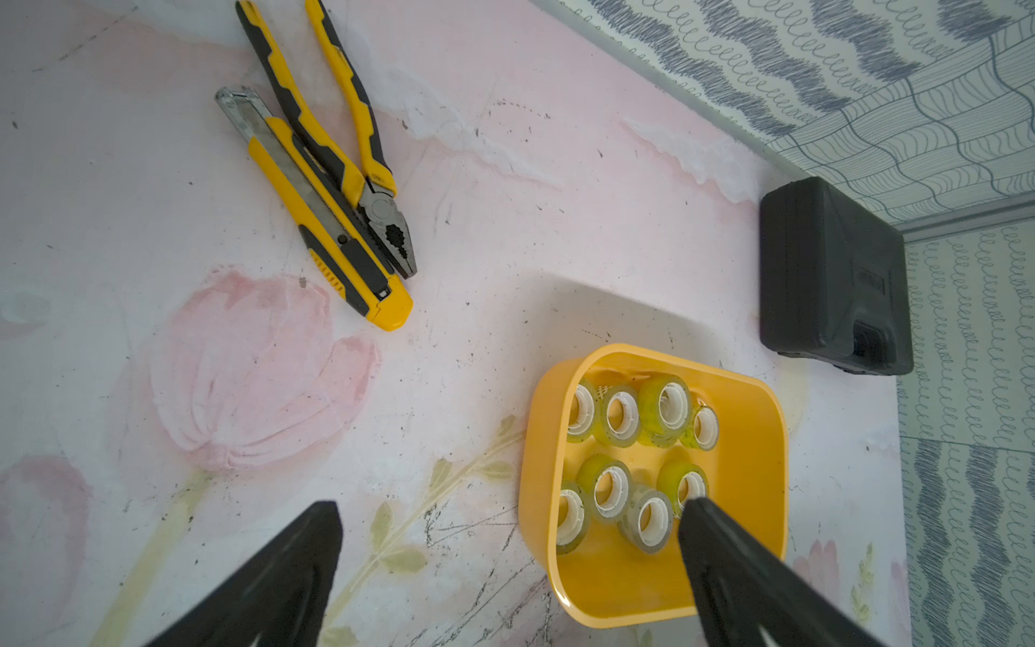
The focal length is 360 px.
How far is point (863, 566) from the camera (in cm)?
48.4
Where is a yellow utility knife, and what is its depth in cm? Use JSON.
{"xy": [350, 259], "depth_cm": 22.0}
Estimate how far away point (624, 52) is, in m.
0.400
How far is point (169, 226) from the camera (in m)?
0.198
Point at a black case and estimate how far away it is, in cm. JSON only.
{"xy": [835, 306], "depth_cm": 39.2}
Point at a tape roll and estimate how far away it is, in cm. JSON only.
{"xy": [605, 479], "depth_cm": 30.8}
